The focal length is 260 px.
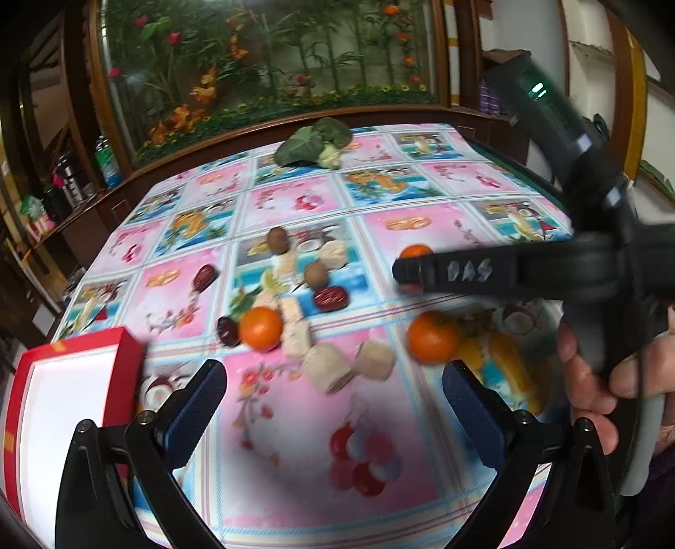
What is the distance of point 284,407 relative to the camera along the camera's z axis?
0.149m

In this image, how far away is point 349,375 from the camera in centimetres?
14.9

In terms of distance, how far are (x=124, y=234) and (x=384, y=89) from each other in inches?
52.77

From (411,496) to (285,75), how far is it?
1451mm

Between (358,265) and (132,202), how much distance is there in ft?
4.868

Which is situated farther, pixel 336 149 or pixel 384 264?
pixel 336 149

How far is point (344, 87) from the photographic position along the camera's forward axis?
1.047 m

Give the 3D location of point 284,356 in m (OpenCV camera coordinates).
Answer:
(-0.035, 0.050, 0.177)

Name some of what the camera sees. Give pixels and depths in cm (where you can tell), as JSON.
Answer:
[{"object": "patterned tablecloth", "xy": [295, 422], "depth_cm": 14.1}, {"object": "held orange", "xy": [416, 252]}, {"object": "red box", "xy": [63, 401]}]

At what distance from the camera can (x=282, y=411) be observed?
5.80 inches

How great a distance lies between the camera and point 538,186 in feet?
1.094

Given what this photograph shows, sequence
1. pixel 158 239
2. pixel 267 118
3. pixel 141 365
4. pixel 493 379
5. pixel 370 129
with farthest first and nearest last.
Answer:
1. pixel 267 118
2. pixel 370 129
3. pixel 158 239
4. pixel 141 365
5. pixel 493 379

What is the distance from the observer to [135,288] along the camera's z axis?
0.838 ft

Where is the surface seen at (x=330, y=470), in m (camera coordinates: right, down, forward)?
(-0.003, 0.102, 0.118)

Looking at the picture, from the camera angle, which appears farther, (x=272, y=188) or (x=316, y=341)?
(x=272, y=188)

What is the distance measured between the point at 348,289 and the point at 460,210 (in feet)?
0.607

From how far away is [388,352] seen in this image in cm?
16.3

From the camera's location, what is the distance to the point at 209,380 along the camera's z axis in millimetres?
91
